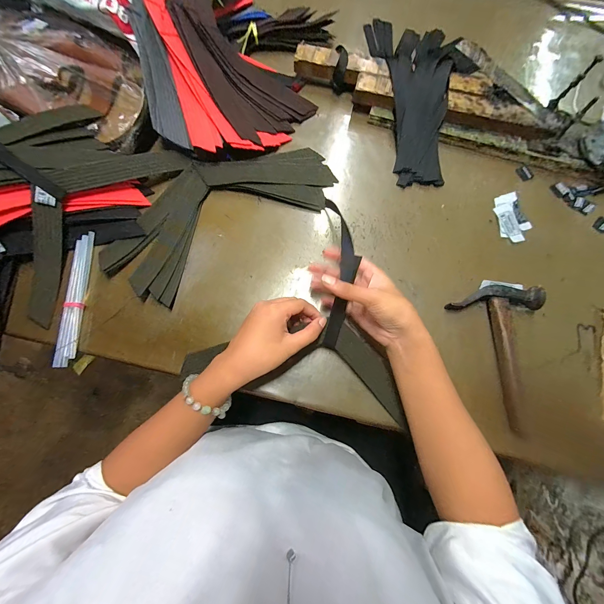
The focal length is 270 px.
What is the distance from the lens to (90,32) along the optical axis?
1.313 ft

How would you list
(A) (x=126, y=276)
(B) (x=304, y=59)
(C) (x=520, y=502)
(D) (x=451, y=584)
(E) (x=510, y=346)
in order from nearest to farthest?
(D) (x=451, y=584) < (E) (x=510, y=346) < (A) (x=126, y=276) < (B) (x=304, y=59) < (C) (x=520, y=502)

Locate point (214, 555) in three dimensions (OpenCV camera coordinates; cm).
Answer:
(-5.7, 16.5, 17.7)

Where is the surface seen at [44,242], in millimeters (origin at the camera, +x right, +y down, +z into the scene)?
(-369, -85, 389)

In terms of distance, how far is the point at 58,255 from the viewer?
39.8 cm

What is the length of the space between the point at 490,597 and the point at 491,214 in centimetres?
44.8

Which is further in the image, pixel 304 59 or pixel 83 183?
pixel 304 59

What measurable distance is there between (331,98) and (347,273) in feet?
1.197

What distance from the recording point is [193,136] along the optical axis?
1.336 feet

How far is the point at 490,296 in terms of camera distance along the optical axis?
372mm

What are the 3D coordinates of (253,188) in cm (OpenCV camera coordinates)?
(-7.8, -18.3, 43.8)

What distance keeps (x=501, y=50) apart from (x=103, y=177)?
2.477 ft

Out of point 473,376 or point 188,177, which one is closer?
point 473,376

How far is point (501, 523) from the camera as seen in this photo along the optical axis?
25.6 cm

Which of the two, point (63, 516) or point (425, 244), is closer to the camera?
point (63, 516)

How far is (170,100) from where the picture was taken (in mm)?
406

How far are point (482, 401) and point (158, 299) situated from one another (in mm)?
463

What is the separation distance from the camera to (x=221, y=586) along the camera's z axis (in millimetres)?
163

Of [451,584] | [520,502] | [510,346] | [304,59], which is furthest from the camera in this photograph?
[520,502]

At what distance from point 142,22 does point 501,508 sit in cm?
72.8

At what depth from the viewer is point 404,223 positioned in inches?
16.68

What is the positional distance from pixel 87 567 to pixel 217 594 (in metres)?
0.083

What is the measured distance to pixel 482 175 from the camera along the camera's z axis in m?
0.443
